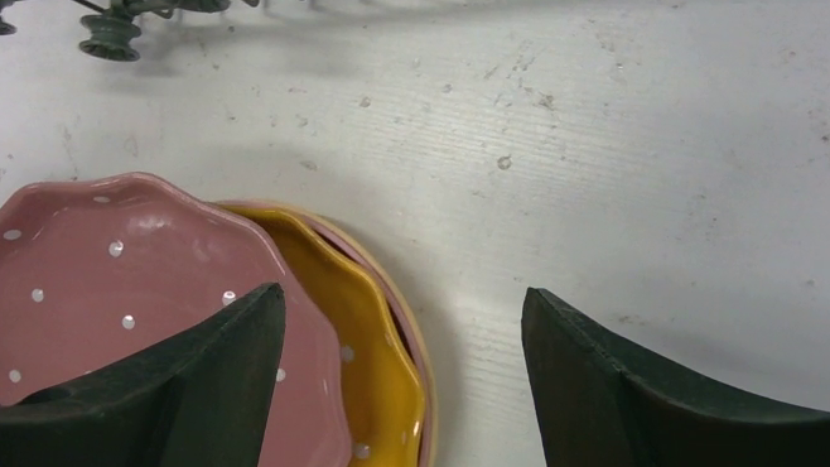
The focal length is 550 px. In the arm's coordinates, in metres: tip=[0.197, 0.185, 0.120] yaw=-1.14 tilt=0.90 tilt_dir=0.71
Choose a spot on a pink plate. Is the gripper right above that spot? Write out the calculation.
Pink plate: pixel (106, 260)
Going straight down, the gripper lands at: (486, 261)
Gap right in the image ≈ -0.155 m
Gap up in the image ≈ 0.002 m
Image right, in the arm's axes = (cos(yaw), sin(yaw)) = (cos(-1.14), sin(-1.14)) = (0.418, -0.909)
Image up, in the arm's axes = (-sin(yaw), cos(yaw)) = (0.909, 0.418)
Move = gap right × image right + gap up × image up = -0.155 × (0.418, -0.909) + 0.002 × (0.909, 0.418) = (-0.063, 0.142) m
Goal = tip + move = (0.197, 0.185) + (-0.063, 0.142) = (0.134, 0.327) m
Distance to move = √((-0.063)² + 0.142²) = 0.155 m
Lined up (within 0.02 m)? 0.155 ≥ 0.02, so no
